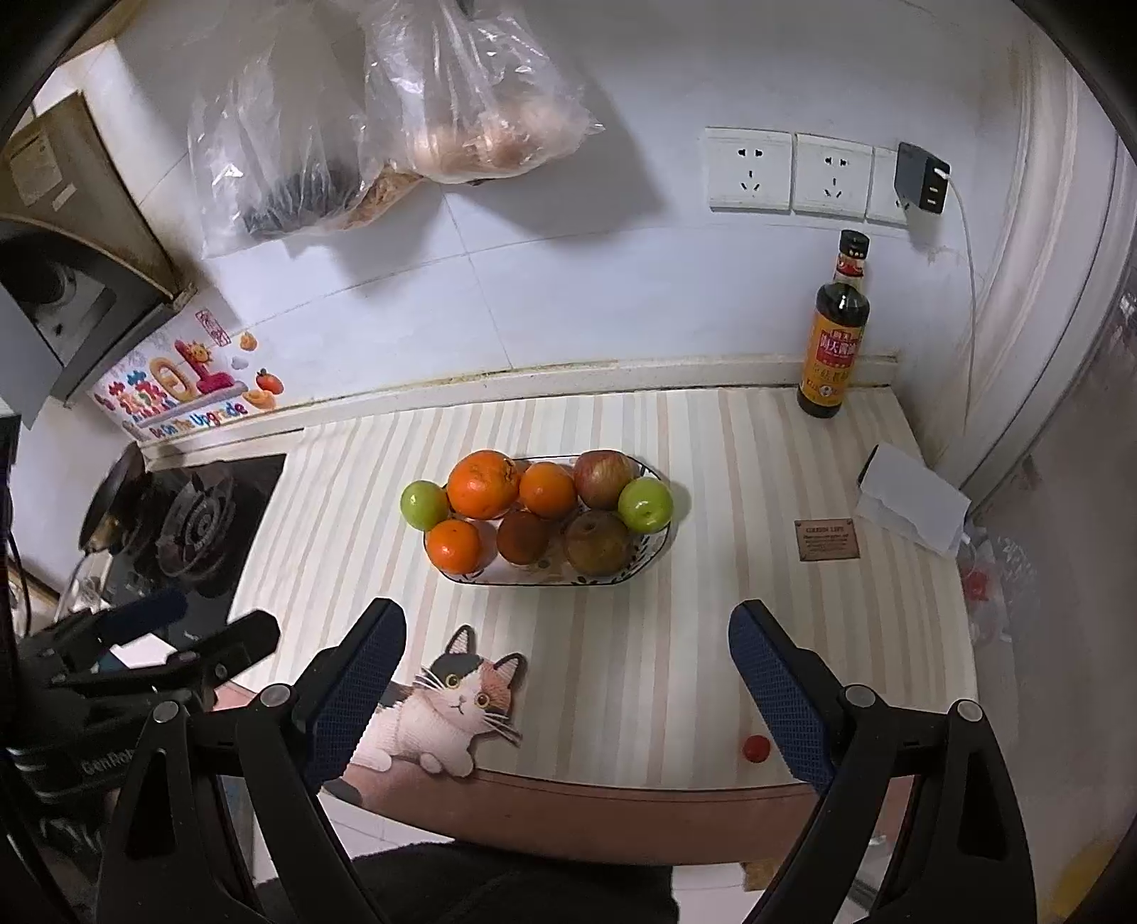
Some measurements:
[request] Would the sauce bottle near x=843, y=306 be cut away before the middle if you cropped the photo bit by bit from its right side?
[reply] Yes
[request] With only leftward moves allowed in the camera's view, which of the sauce bottle near x=843, y=306 or the green apple near x=645, y=508 should be moved to close the gap between them?
[reply] The sauce bottle
